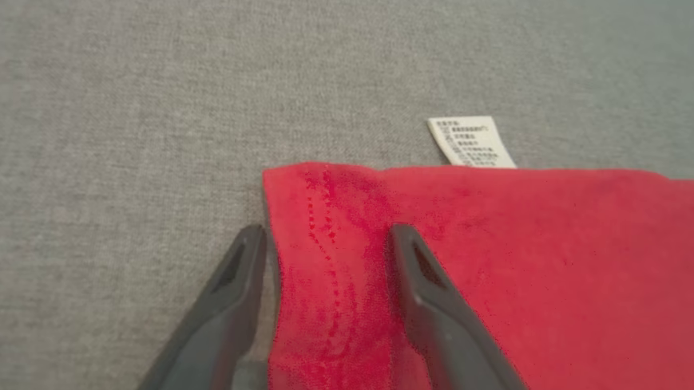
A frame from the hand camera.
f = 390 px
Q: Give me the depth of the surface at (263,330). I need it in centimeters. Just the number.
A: 9.3
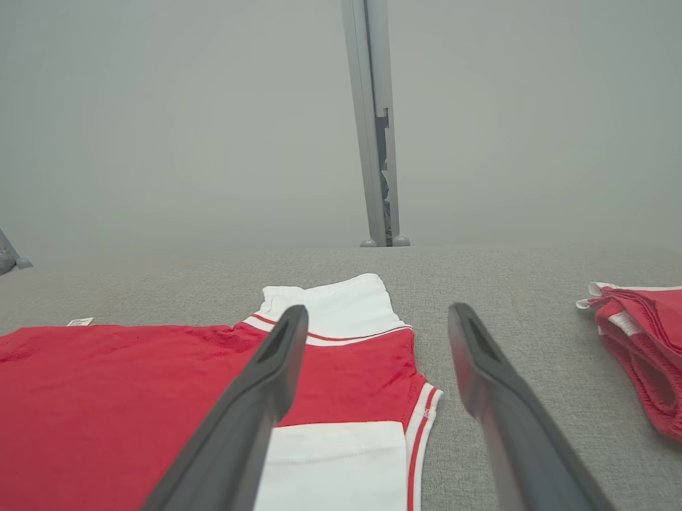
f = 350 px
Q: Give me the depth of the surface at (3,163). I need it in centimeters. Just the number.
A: 87.3
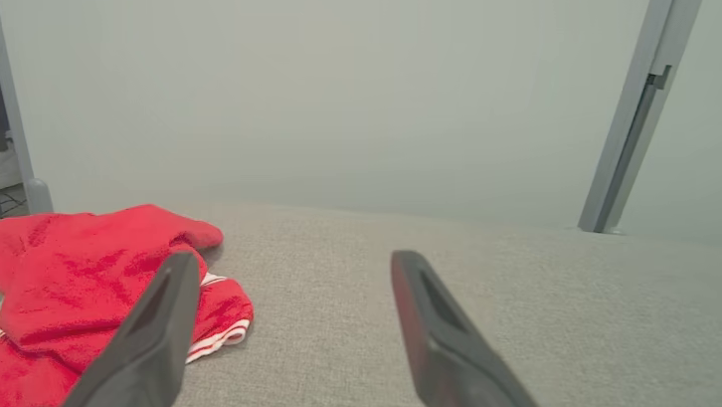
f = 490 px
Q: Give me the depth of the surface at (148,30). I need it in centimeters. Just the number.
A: 74.0
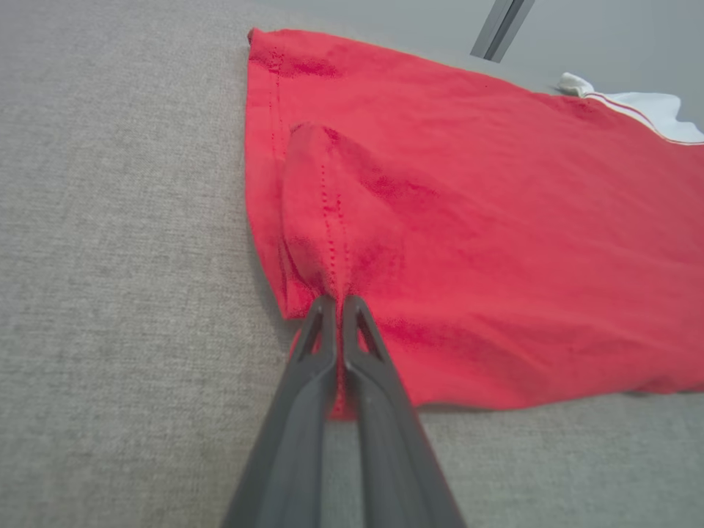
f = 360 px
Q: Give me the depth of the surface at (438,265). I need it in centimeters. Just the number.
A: 15.2
